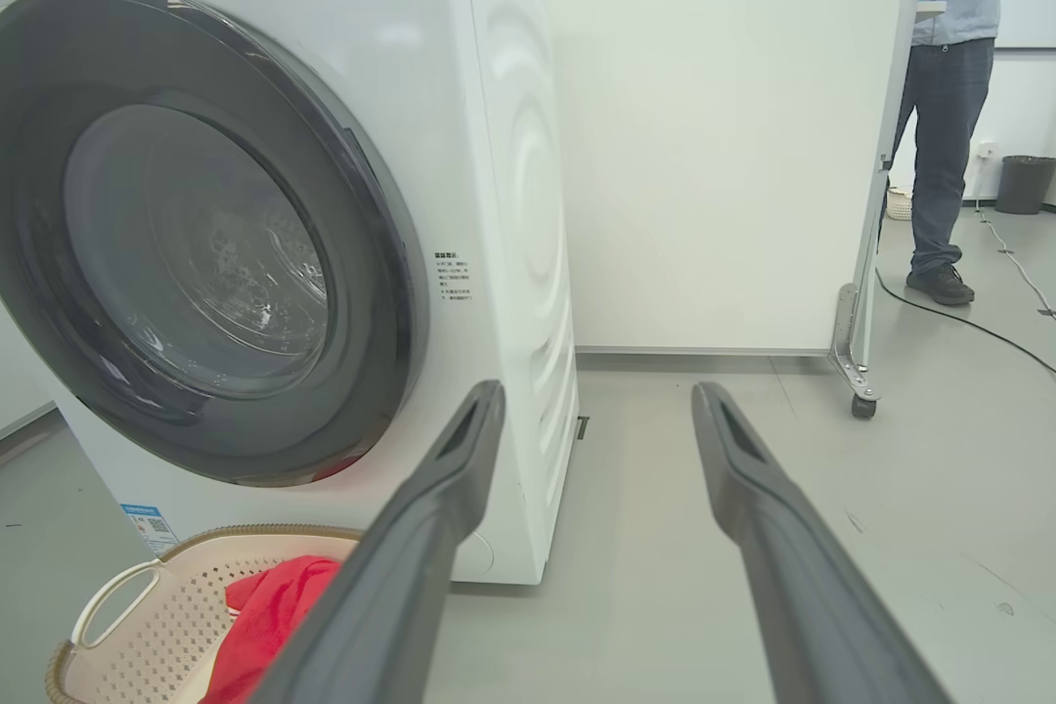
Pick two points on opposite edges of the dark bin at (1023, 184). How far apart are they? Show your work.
True span ≈ 21.3 cm
Opposite edges: (1000, 181), (1047, 188)
Span in pixels = sqrt((1047 - 1000)^2 + (188 - 181)^2) = 48 px
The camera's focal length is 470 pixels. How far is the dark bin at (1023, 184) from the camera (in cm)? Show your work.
Distance from the camera = focal length * true span / span in pixels = 470 * 21.3 / 48 = 208.6 cm
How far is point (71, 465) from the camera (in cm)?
94.5
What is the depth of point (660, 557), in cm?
66.5
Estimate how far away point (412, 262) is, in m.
0.40
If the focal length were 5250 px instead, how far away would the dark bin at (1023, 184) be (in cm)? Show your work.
Distance from the camera = focal length * true span / span in pixels = 5250 * 21.3 / 48 = 2329.7 cm
